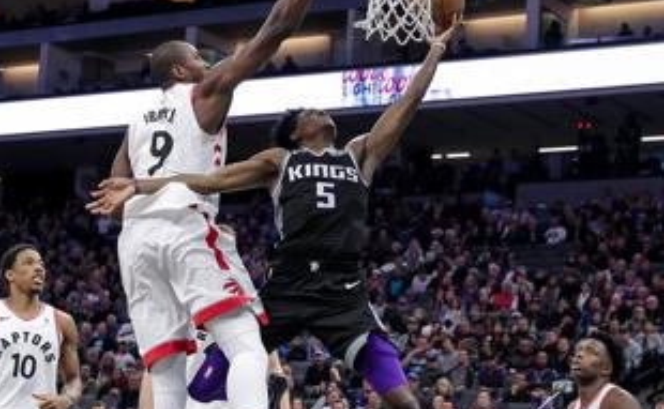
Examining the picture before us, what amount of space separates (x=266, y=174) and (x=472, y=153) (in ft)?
90.5

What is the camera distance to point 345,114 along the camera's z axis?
3092 cm

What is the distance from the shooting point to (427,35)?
8724 mm

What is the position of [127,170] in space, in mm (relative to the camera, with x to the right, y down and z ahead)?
(-945, -159, 7214)

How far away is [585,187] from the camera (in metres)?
28.9

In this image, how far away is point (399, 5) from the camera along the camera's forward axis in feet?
33.5

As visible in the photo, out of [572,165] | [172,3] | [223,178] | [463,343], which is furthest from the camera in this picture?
[172,3]

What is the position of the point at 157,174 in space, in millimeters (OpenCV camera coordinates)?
(-777, -134, 6957)

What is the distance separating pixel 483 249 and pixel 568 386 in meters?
8.23

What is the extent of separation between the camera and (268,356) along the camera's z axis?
7402mm

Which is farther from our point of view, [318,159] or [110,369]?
[110,369]

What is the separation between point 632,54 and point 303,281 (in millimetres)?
21125

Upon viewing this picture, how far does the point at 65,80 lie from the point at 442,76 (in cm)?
1259

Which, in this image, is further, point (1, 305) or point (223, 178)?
point (1, 305)

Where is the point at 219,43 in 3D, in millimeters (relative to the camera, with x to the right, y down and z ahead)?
(-2647, -3776, 36930)

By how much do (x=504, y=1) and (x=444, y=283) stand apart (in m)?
11.4

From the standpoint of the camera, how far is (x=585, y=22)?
114 feet

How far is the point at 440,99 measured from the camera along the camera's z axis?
2962 cm

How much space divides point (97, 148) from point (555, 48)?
1250 cm

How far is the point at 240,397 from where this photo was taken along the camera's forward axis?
21.2 ft

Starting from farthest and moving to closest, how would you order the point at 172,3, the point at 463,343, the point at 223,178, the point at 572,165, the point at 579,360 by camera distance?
1. the point at 172,3
2. the point at 572,165
3. the point at 463,343
4. the point at 579,360
5. the point at 223,178

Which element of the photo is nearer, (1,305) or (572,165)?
(1,305)

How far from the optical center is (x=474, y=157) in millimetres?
34693
